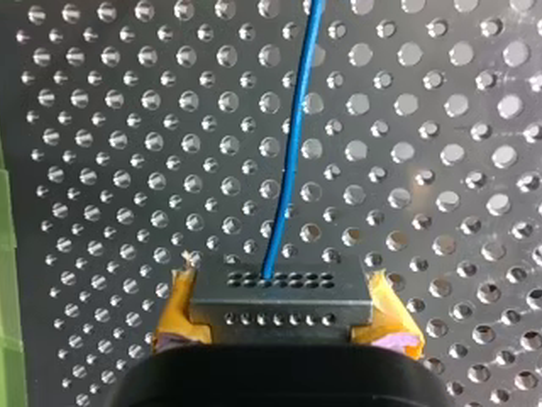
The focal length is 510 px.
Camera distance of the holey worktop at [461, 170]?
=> 0.216 m
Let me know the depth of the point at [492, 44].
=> 0.202 m
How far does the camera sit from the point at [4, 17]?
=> 0.262 m
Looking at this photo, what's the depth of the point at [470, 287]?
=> 0.226 m
